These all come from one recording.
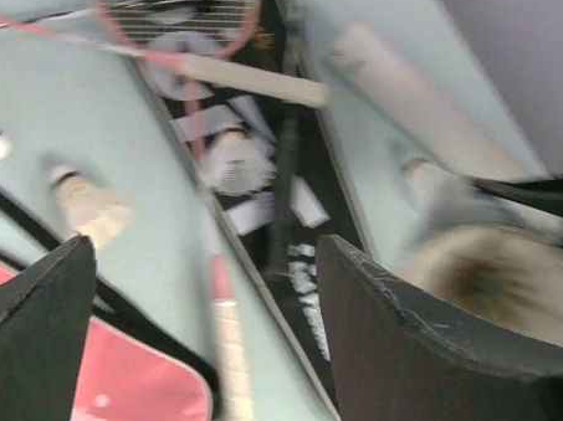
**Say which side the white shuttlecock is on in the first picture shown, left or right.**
left

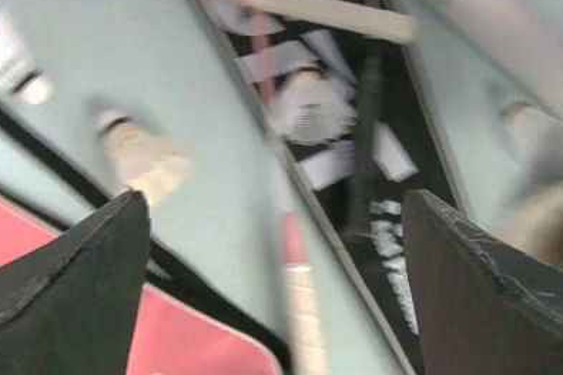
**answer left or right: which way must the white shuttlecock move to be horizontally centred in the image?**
right

